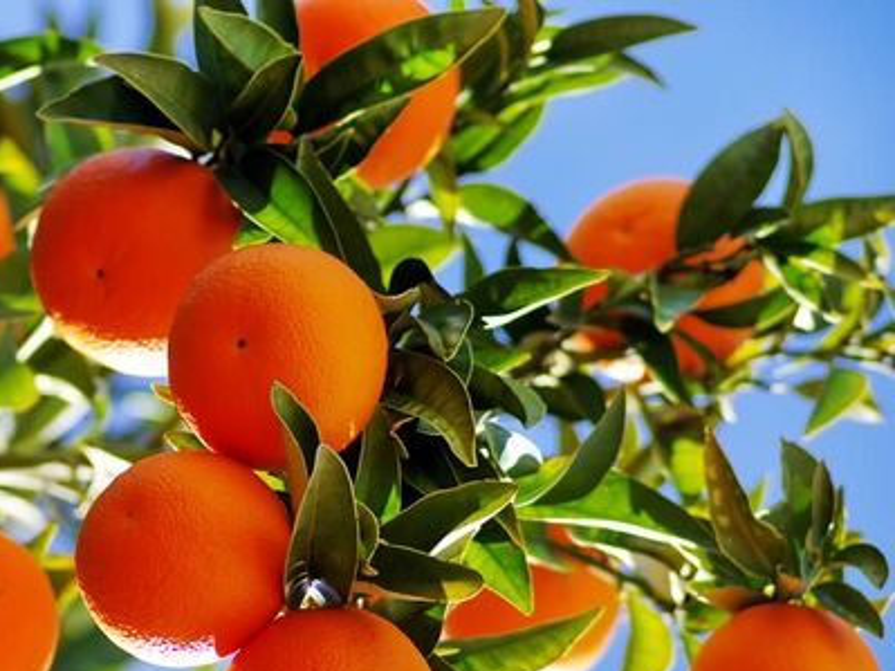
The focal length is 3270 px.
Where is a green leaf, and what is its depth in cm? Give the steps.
Location: (626, 512)
Edge pixels: (523, 508), (707, 528)
Size in the image = √((707 − 523)² + (528 − 508)²) = 185 px
Real size ≈ 6.8 cm
Distance from the camera = focal length × real size / size in the image = 3270 × 6.8 / 185 = 120.2 cm
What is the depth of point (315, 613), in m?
1.068
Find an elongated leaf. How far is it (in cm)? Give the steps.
Location: (517, 651)
Edge pixels: (454, 667), (600, 616)
Size in the image = √((600 − 454)² + (667 − 616)²) = 155 px
Real size ≈ 5.5 cm
Distance from the camera = focal length × real size / size in the image = 3270 × 5.5 / 155 = 116.0 cm
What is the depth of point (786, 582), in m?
1.271
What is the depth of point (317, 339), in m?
1.069
